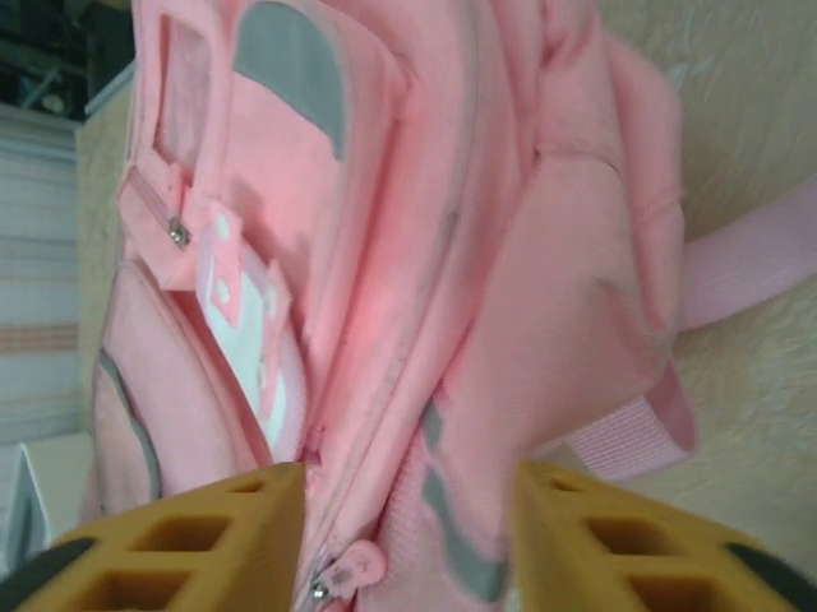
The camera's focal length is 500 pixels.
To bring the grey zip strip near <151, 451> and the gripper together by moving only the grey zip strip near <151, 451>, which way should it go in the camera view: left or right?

right

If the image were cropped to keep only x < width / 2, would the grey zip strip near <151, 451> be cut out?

no

